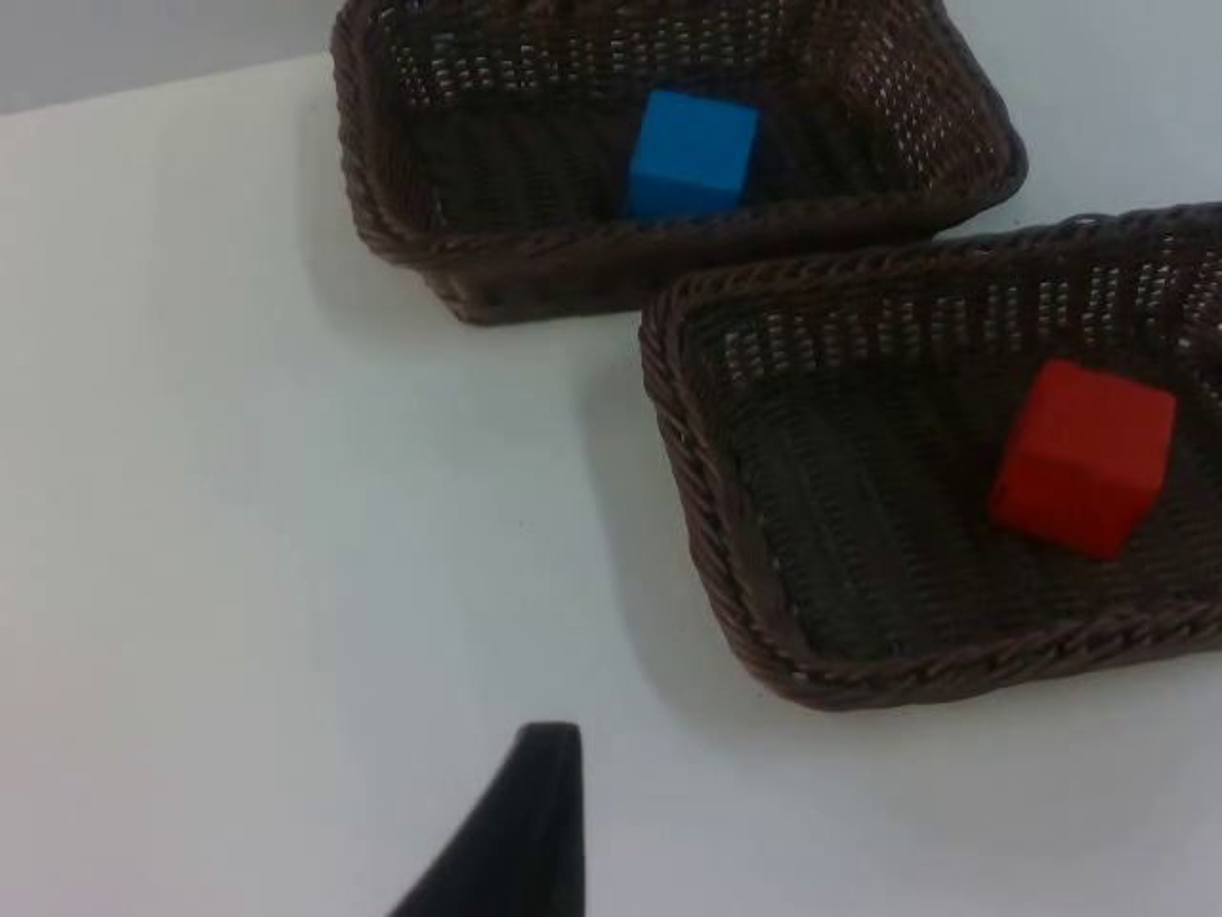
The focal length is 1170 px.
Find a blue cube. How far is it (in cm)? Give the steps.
Location: (692, 155)
Edge pixels: (632, 152), (749, 174)
Size in the image = √((749 - 632)² + (174 - 152)²) = 119 px
Actual size ≈ 5.1 cm
Distance from the camera = focal length × actual size / size in the image = 1170 × 5.1 / 119 = 50.1 cm
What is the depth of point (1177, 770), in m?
0.423
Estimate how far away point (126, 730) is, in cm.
41.7
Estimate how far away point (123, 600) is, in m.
0.446
